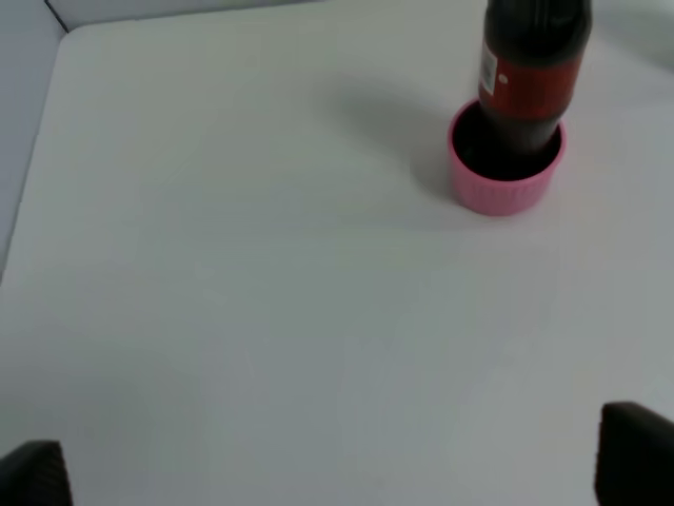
Pixel column 622, row 121 is how far from the camera? Use millimeters. A rough figure will do.
Approximately 506 millimetres.

Give me the depth of pixel column 558, row 194. Use millimeters. A rough figure will do.
Approximately 488 millimetres.

How far off is pixel column 152, row 274 from whoever took this picture? Use millimeters. A rough figure will do.
Approximately 503 millimetres.

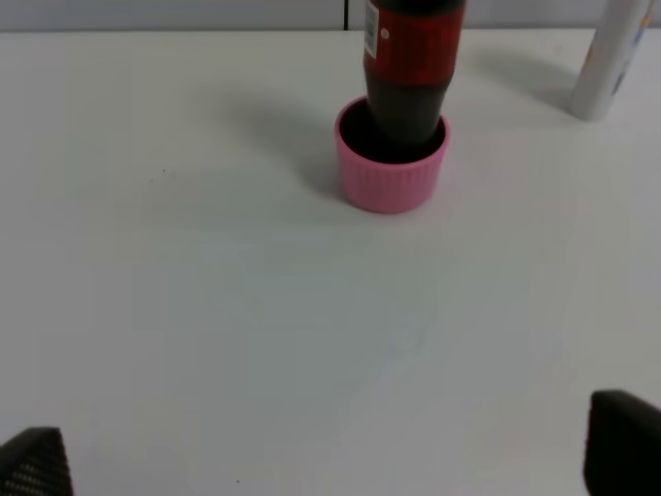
Pixel column 353, row 64 is how far from the camera? Use millimeters. A rough figure will do.
Approximately 582 millimetres.

Give me the depth of pixel column 326, row 123. Use millimeters. A rough figure will do.
Approximately 525 millimetres.

How far off is pixel column 506, row 328 from whoever took this picture? Use millimeters. A rough figure will do.
Approximately 394 millimetres.

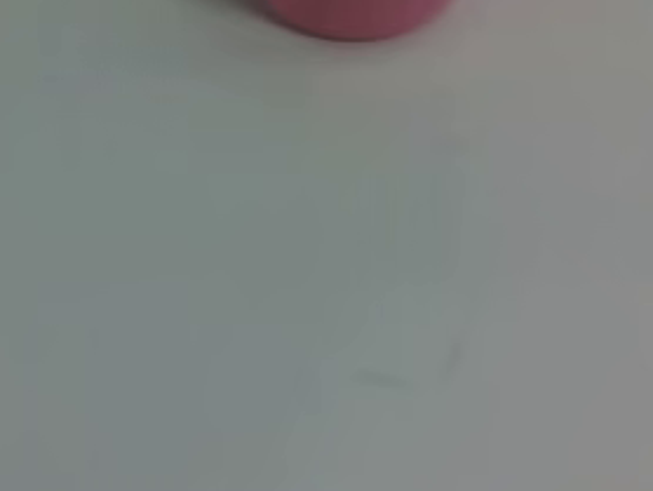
Pixel column 236, row 64 is how far from the camera? Use millimeters. A rough figure will do.
Approximately 455 millimetres.

Give me the depth of pixel column 440, row 301. Use millimeters. A rough figure will do.
Approximately 404 millimetres.

How far off is pixel column 543, row 196 from whoever took this picture? Use millimeters. A rough figure will do.
Approximately 429 millimetres.

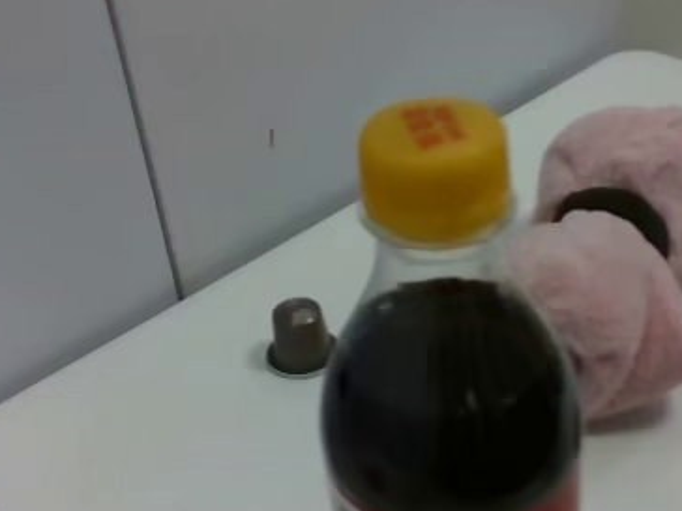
Pixel column 244, row 433 is how far from the camera? Use millimeters. A rough figure will do.
Approximately 513 millimetres.

Give me the depth of pixel column 587, row 124. Use millimeters. A rough figure will do.
Approximately 562 millimetres.

How far off is pixel column 651, row 321 from whoever took this picture? Use millimeters. A rough figure will do.
Approximately 472 millimetres.

